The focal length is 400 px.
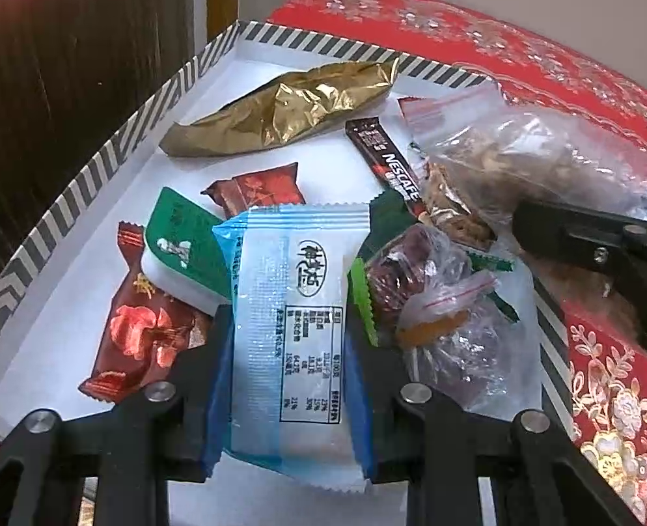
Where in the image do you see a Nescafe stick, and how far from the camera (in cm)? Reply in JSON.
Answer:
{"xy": [388, 165], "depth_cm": 22.7}

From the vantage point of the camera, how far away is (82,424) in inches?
2.71

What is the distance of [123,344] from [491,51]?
52.3 centimetres

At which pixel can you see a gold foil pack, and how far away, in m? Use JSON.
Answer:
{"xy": [284, 106], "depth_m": 0.229}

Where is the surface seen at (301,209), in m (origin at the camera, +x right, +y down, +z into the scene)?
(-0.007, -0.016, 0.119)

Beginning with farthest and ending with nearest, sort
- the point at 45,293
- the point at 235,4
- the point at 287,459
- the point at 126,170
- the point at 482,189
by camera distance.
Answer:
the point at 235,4 > the point at 126,170 > the point at 45,293 > the point at 482,189 > the point at 287,459

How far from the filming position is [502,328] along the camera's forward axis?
0.465 ft

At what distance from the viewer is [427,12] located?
501 millimetres

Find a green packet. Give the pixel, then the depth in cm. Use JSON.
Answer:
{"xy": [186, 243], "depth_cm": 13.2}

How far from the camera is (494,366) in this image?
0.437ft

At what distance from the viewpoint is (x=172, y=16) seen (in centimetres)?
53.2

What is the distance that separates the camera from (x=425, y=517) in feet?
0.17

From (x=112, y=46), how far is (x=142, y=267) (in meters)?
0.46

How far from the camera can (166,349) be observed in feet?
0.43

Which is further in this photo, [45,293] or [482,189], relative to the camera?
[45,293]

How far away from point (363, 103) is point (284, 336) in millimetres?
191

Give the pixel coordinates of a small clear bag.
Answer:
[440,309]

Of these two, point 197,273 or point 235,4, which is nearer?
point 197,273

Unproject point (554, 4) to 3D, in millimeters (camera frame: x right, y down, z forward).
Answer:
(440, -449, 528)

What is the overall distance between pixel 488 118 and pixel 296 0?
1.474 ft

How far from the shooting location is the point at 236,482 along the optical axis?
0.13 m
